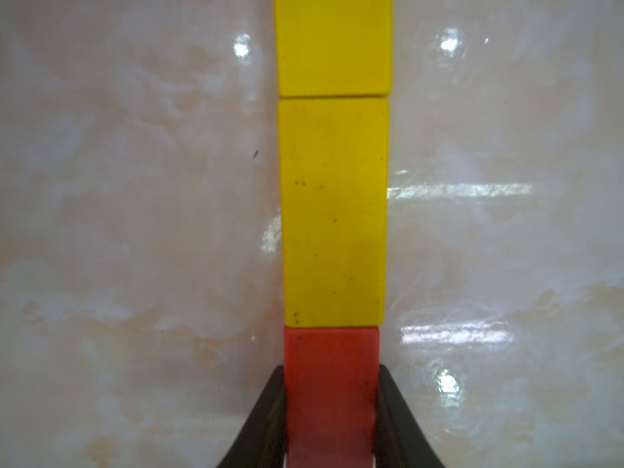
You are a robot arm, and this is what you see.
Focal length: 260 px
> Set the gripper width for the yellow block at [331, 132]: how wide is it? Reply in plain English.
The real-world width of the yellow block at [331, 132] is close to 2.9 cm.
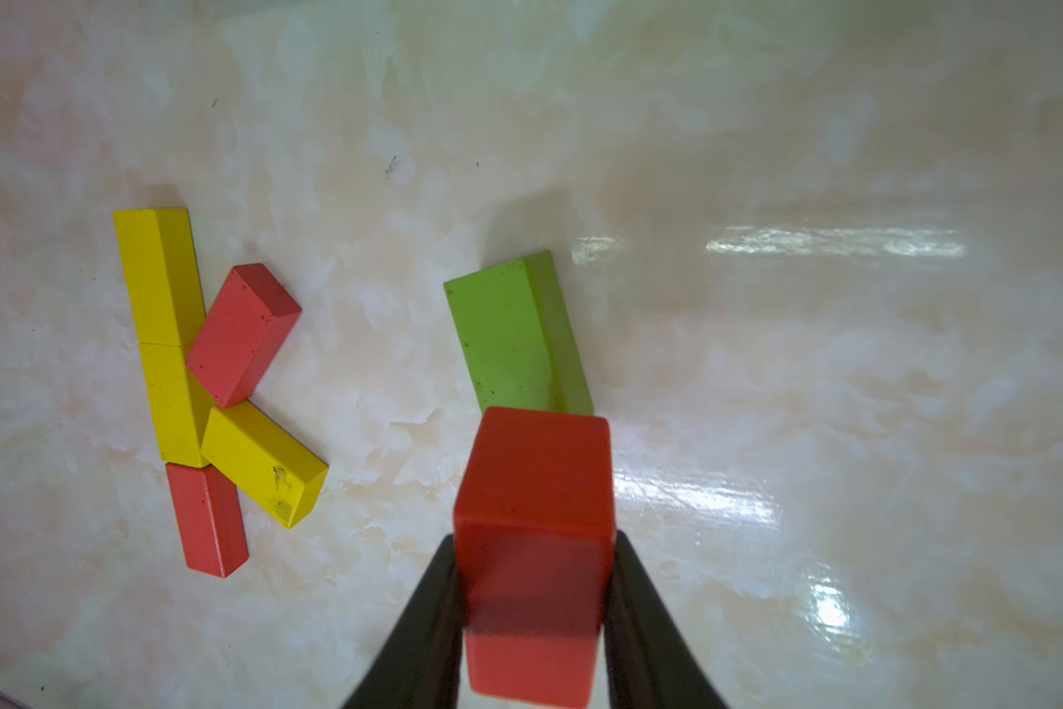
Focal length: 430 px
> Set the gripper width for the end red block at [210, 527]: how wide is it? Reply in plain English.
The real-world width of the end red block at [210, 527] is close to 3.4 cm.
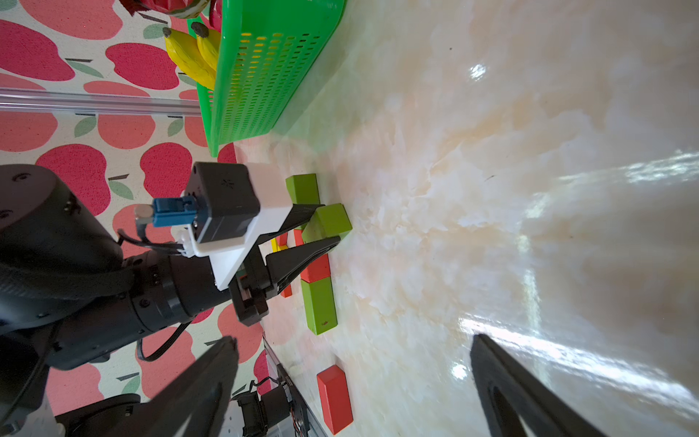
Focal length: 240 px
> Set the gripper width for the green block at [319, 301]: how wide is it? Reply in plain English.
The real-world width of the green block at [319, 301] is close to 3.6 cm.
